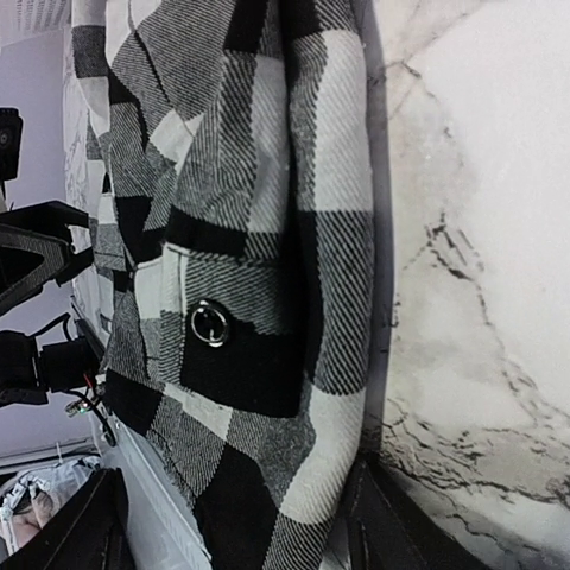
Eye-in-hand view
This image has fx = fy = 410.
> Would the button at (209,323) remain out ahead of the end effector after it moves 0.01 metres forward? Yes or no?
Yes.
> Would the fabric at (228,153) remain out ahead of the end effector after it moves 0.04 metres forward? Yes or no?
No.
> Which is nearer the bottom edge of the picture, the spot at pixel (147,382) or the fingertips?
The fingertips.
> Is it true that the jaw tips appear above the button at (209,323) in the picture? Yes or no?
No.
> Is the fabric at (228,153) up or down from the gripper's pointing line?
Up.
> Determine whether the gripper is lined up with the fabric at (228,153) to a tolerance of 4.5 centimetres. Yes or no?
No.
